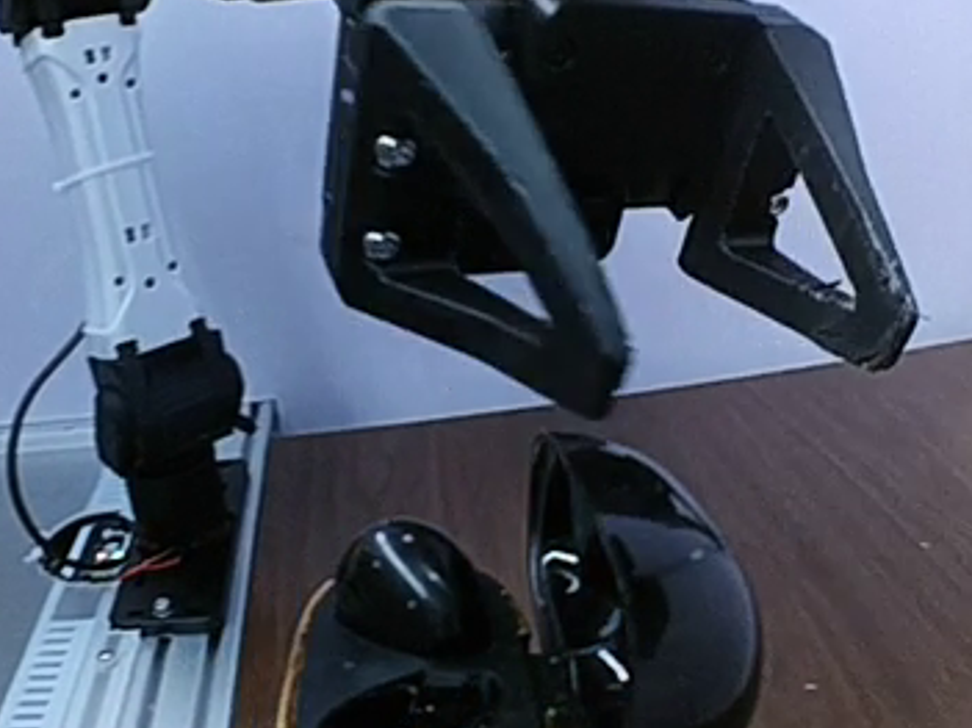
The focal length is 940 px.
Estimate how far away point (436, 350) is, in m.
0.784
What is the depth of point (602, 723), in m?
0.079
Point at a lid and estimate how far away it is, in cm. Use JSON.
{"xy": [641, 588], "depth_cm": 8.2}
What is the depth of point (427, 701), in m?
0.077
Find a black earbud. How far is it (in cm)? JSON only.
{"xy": [405, 582], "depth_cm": 8.7}
